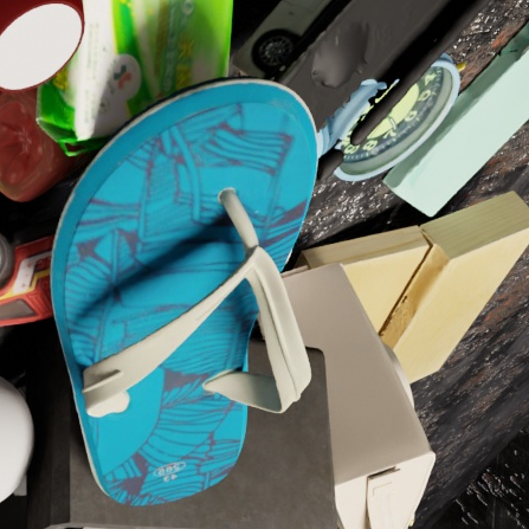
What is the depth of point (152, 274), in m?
0.48
